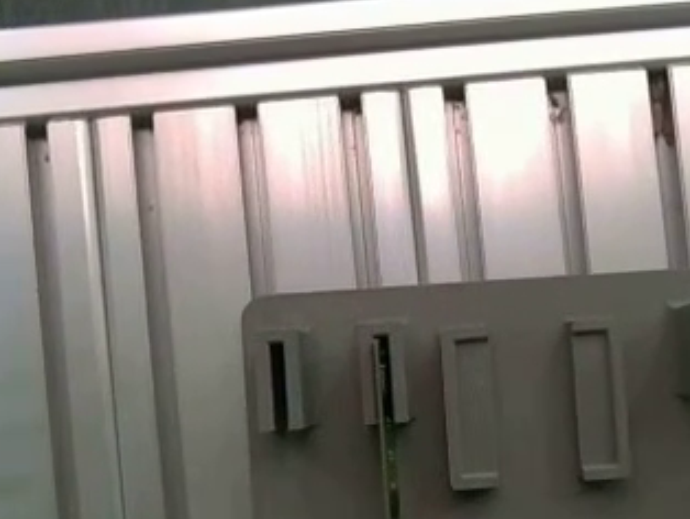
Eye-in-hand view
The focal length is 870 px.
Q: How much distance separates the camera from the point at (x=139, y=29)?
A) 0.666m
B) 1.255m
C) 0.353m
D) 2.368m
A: C
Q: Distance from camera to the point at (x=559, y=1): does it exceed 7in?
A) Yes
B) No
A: A
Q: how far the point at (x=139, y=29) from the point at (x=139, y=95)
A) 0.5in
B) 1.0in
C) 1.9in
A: B
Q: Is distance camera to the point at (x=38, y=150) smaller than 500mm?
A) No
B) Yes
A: B
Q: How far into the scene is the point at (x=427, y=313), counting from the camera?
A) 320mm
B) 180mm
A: A
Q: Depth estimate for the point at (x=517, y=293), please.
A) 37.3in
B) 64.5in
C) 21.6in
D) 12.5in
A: D
